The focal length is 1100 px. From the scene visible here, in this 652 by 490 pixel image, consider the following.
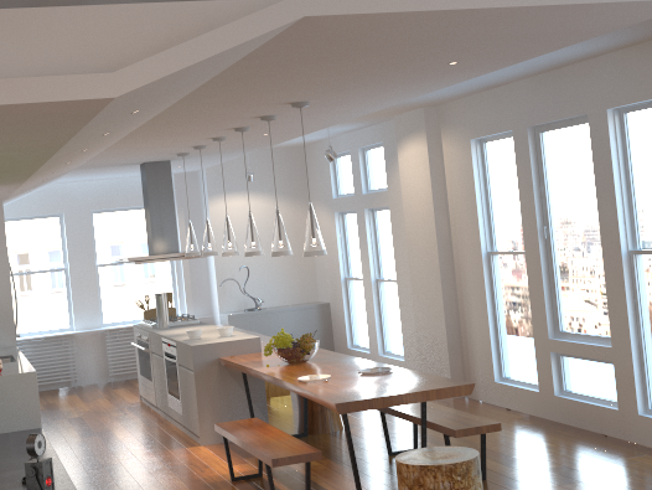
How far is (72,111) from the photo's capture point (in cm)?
410

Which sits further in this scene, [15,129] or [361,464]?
[361,464]

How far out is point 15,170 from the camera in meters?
6.89

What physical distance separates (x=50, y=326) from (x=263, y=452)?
24.4 feet

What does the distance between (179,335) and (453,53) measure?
5.25 meters

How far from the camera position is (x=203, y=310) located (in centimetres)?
1398

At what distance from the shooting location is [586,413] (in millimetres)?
8430

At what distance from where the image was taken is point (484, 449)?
23.6ft

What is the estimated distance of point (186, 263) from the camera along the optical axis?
1391cm

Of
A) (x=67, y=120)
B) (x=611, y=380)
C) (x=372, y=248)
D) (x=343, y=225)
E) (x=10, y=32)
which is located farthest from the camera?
(x=343, y=225)

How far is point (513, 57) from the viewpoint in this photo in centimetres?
594

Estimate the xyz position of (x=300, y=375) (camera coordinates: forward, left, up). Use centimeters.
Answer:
(766, 18, -90)

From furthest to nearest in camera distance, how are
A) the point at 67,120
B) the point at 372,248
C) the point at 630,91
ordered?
the point at 372,248 > the point at 630,91 > the point at 67,120

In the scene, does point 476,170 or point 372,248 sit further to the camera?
point 372,248

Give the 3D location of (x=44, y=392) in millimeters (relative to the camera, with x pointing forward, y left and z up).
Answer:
(13219, 3427, -1794)

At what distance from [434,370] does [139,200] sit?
4972mm

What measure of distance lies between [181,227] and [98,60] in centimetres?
1000

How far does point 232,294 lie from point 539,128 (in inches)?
231

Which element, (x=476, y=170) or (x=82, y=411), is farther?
(x=82, y=411)

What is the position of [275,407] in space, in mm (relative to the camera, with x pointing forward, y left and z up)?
(10671, 490, -1567)

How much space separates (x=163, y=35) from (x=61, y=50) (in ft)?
1.25

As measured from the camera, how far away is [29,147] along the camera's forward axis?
5377 millimetres

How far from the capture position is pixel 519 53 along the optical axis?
581 cm
